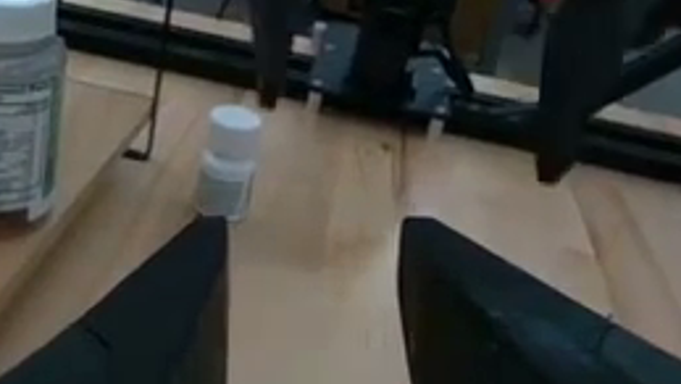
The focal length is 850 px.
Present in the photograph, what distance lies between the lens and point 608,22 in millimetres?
217

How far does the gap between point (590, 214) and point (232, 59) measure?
342 millimetres

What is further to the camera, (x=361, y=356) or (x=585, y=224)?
(x=585, y=224)

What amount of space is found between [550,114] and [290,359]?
0.271 m

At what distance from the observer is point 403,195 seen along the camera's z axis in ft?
2.139

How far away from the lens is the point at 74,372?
65 mm

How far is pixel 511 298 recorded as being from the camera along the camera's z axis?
3.32 inches

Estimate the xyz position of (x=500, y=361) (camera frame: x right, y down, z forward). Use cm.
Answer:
(1.4, 1.5, 7.9)

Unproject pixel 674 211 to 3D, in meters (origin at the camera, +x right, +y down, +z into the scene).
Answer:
(0.275, 0.015, 0.741)

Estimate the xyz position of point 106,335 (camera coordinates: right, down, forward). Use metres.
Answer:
(-0.020, 0.012, 0.071)

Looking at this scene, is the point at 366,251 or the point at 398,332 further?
the point at 366,251

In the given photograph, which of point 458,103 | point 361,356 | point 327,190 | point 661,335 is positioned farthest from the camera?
point 458,103

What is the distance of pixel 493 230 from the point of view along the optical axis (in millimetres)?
632

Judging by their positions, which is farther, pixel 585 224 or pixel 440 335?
pixel 585 224

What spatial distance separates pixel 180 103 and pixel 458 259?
647 millimetres

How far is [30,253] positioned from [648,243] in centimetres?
46.7

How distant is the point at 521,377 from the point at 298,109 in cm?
69.2

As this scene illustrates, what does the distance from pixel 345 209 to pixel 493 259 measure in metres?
0.513

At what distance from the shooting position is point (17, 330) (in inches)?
16.33

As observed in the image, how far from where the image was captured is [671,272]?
638 mm

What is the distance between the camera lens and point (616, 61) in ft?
0.705

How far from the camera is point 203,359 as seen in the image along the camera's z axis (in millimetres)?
79

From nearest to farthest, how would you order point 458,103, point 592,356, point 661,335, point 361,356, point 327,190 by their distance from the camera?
point 592,356 < point 361,356 < point 661,335 < point 327,190 < point 458,103
